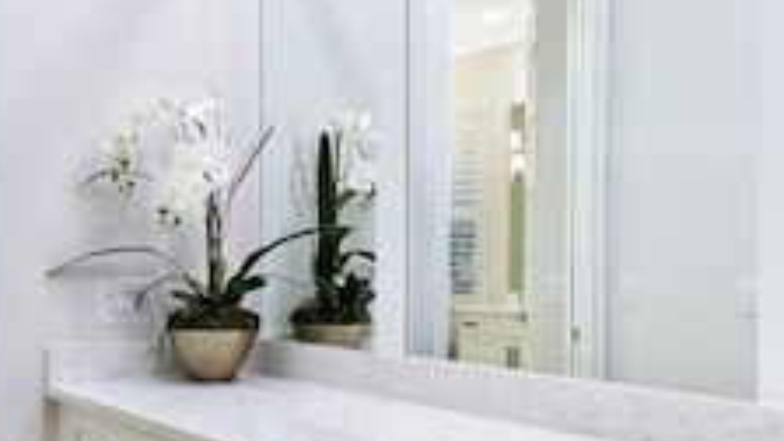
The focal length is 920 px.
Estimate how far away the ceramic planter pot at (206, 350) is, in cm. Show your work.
Edges: (166, 341), (257, 339)
Physical span: about 21.7 cm
Span in the image = sqrt((257 - 166)^2 + (341 - 339)^2) = 91 px
Distance = focal length * physical span / span in the image = 920 * 21.7 / 91 = 219.4 cm
